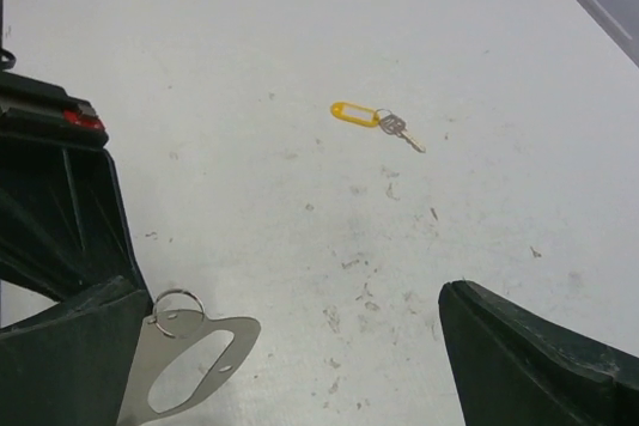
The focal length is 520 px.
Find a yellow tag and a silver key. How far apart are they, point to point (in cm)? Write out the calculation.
Yellow tag: at (347, 113), depth ≈ 51.2 cm
Silver key: at (394, 126), depth ≈ 51.0 cm
Difference across the image ≈ 4.7 cm
Depth difference = 51.2 − 51.0 = 0.2 cm
Total distance = √(difference across the image² + depth difference²) = √(4.7² + 0.2²) = 4.7 cm
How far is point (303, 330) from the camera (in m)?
0.377
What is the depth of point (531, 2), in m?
0.674
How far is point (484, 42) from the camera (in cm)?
61.1
